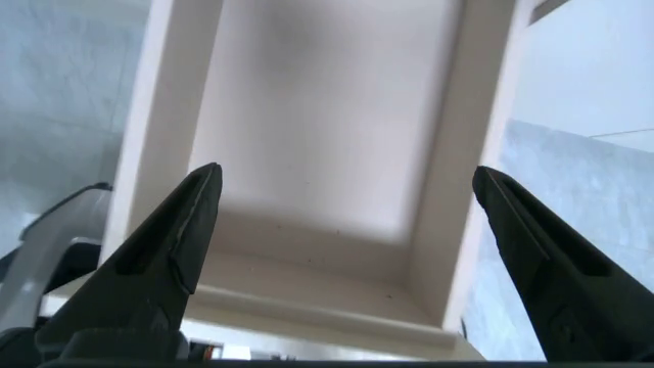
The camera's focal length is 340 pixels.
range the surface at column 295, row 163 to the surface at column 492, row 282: 70.7 centimetres
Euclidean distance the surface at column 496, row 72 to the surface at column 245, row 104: 30.2 centimetres
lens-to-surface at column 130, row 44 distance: 77.8 centimetres
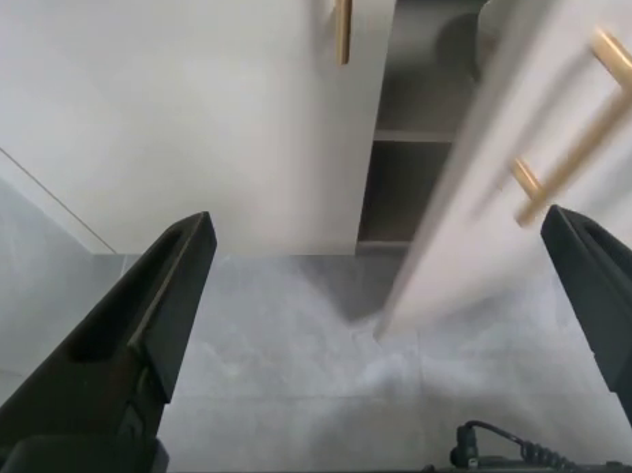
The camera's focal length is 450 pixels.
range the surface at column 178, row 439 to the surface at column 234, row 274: 29.9 centimetres
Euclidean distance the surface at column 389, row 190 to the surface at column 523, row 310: 35.7 centimetres
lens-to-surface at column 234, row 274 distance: 85.7 centimetres
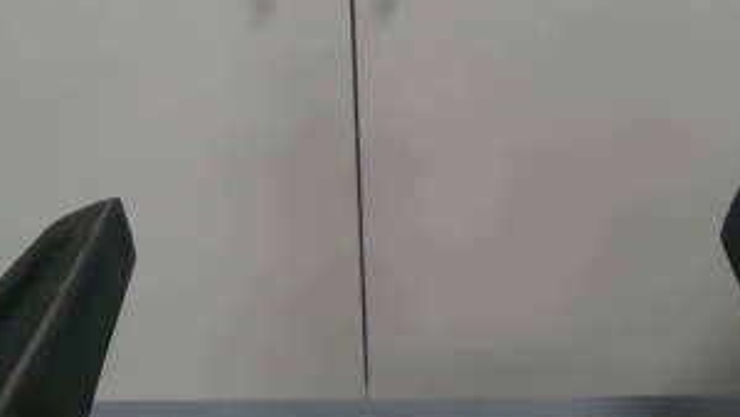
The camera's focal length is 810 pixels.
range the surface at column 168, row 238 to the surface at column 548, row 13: 35.3 centimetres
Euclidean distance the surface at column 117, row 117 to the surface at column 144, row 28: 7.8 centimetres
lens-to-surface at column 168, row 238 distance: 67.6 centimetres
